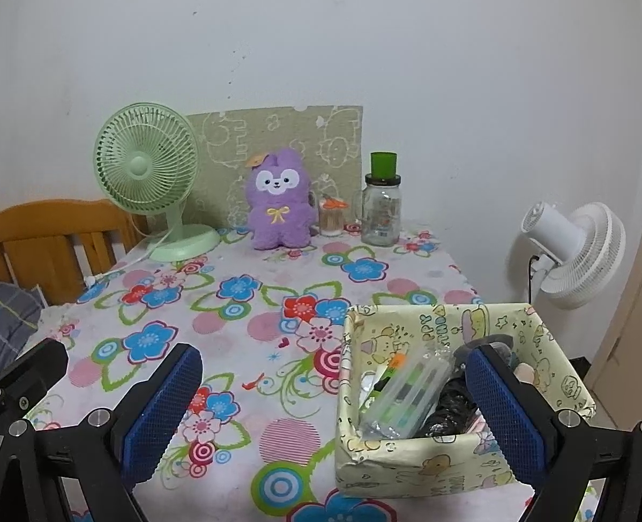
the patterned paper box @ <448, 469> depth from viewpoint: 18 centimetres
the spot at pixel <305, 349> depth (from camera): 40 centimetres
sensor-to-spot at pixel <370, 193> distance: 64 centimetres
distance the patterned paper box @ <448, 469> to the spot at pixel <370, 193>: 54 centimetres
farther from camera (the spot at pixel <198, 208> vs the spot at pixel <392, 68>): The spot at pixel <198, 208>
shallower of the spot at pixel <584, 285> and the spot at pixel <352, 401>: The spot at pixel <352, 401>
